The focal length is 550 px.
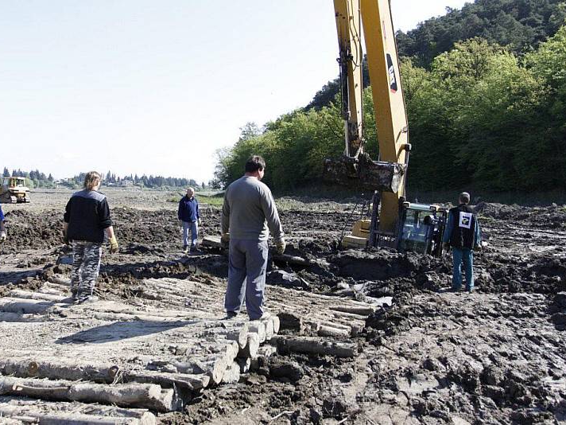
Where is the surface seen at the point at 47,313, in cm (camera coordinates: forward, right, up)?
(635, -275, -118)

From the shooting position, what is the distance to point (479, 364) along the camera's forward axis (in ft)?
18.8

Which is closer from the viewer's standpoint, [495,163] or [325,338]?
[325,338]

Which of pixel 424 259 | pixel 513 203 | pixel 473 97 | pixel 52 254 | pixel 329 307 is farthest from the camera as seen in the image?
pixel 473 97

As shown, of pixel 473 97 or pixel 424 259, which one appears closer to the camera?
pixel 424 259

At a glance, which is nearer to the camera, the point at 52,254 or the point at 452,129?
the point at 52,254

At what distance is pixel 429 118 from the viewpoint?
1690 inches

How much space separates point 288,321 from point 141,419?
2854 millimetres

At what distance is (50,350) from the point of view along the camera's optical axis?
4966 millimetres

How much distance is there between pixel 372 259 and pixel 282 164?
176 ft

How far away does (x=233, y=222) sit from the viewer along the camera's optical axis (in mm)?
5826

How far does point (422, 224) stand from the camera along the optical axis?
1195cm

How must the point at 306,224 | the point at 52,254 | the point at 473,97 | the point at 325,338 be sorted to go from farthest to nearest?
1. the point at 473,97
2. the point at 306,224
3. the point at 52,254
4. the point at 325,338

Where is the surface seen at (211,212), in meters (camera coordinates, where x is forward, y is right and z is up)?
(30.17, -3.93, -0.02)

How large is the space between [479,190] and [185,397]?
3574 cm

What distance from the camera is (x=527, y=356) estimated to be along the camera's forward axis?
19.8ft

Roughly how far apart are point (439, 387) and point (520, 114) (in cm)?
3232

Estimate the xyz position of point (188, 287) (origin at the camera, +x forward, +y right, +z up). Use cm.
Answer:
(883, -152, -121)

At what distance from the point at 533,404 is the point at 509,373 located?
59cm

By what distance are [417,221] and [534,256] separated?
3408 mm

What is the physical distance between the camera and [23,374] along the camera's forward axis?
4.52m

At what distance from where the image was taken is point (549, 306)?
26.7ft

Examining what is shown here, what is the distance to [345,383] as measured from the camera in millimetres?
5135
